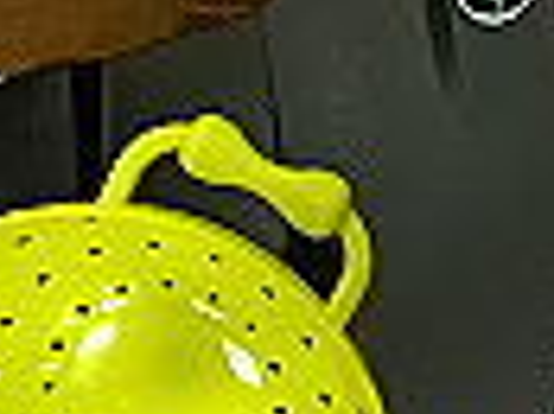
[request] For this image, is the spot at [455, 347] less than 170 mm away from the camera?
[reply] No.
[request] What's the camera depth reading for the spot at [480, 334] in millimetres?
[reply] 376 mm from the camera.
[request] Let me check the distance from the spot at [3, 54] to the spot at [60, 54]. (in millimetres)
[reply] Best guess: 102 mm.
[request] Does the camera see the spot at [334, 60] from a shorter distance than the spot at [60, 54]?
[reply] Yes.
